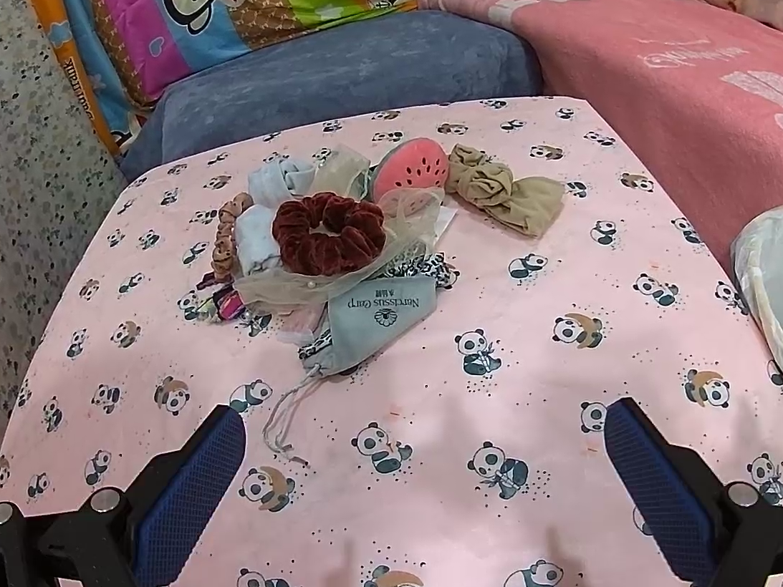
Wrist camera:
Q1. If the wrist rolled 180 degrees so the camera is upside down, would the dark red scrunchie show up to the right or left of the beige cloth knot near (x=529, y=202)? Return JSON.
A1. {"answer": "right"}

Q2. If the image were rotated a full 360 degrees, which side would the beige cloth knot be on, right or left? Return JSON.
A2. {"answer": "right"}

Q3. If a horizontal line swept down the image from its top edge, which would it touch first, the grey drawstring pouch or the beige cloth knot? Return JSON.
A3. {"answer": "the beige cloth knot"}

